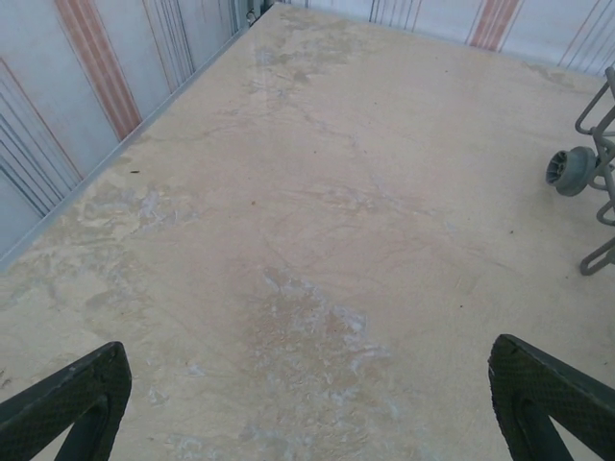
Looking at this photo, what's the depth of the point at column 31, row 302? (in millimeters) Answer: 227 millimeters
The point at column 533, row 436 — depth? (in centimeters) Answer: 7.9 centimeters
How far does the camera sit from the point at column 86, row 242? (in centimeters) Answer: 25.2 centimeters
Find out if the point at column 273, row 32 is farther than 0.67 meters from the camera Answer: no
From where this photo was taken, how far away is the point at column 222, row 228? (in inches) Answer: 10.3 inches
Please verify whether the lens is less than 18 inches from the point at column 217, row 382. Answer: yes
